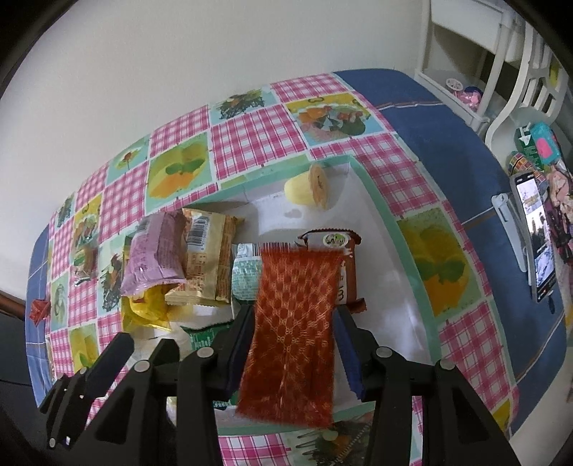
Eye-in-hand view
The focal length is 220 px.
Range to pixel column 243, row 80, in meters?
0.316 meters

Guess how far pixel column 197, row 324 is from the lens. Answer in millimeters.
202 millimeters

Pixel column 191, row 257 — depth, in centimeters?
17.9 centimeters

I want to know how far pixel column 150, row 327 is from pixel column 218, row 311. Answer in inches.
3.6 inches

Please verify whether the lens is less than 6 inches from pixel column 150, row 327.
nope

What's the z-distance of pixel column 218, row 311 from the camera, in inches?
8.0 inches

